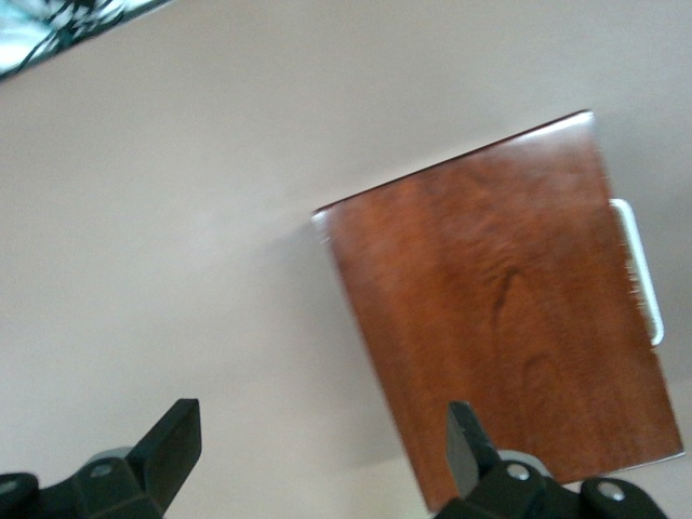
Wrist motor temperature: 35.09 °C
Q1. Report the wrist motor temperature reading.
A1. 35.09 °C

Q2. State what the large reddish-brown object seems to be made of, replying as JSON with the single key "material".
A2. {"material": "wood"}

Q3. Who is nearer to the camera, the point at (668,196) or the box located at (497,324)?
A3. I'd say the box located at (497,324).

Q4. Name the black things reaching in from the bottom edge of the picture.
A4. gripper fingers

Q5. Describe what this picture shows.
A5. A glossy reddish-brown wooden box-like object with a pale handle on its right side sits on a plain light surface, with two black gripper fingers at the bottom and some dark wire-like strands in the top-left corner.

